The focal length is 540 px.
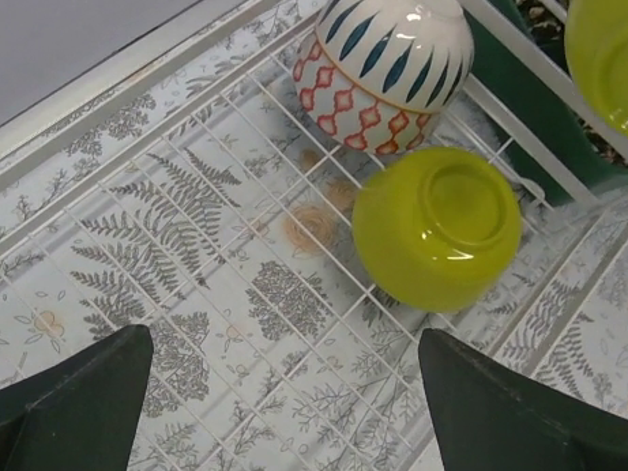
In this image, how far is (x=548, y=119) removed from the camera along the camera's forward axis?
0.41 metres

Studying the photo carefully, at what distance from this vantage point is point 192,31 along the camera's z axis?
0.44m

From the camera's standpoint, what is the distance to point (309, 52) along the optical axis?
370mm

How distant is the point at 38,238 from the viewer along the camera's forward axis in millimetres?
350

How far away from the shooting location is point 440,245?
320 mm

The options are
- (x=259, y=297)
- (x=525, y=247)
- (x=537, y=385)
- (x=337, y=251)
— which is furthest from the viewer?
(x=525, y=247)

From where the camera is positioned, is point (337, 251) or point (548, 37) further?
point (548, 37)

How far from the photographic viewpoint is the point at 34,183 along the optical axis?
1.192 ft

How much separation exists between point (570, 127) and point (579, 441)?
372 mm

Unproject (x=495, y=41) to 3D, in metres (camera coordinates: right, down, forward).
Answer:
(0.130, -0.139, 0.401)

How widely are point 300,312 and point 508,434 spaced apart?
291 mm

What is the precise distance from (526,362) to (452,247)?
151 mm

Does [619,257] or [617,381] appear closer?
[617,381]

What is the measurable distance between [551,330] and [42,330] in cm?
37.3

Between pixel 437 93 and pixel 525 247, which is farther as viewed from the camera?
pixel 525 247

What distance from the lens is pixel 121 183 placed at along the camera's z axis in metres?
0.38

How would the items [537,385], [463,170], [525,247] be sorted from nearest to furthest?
1. [537,385]
2. [463,170]
3. [525,247]

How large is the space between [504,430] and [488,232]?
9.88 inches

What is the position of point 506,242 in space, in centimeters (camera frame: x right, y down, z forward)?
(11.8, 0.5, 33.4)

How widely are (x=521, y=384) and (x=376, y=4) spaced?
0.953 feet

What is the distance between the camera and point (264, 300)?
0.37 meters

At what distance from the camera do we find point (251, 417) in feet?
1.12

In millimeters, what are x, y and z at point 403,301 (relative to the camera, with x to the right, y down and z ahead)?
(58, 43, 348)
